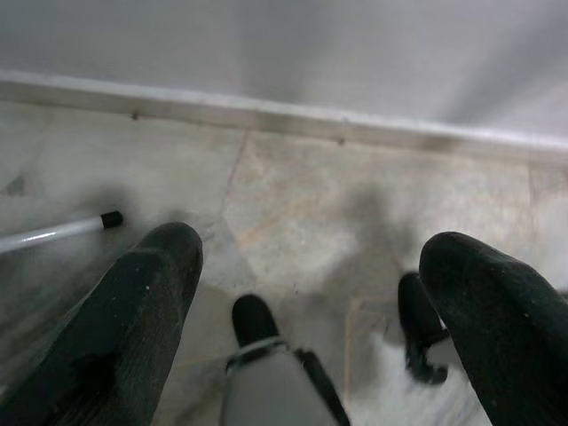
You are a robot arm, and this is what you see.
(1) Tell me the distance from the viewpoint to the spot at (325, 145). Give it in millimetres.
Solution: Roughly 673 millimetres.
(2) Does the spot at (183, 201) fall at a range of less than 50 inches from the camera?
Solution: Yes.
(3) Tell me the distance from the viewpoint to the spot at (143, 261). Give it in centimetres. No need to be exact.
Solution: Roughly 7 centimetres.
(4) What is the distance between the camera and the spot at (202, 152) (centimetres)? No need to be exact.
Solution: Roughly 66 centimetres.
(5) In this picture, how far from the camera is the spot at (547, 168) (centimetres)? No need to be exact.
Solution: Roughly 71 centimetres.
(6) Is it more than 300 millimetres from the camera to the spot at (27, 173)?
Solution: Yes.
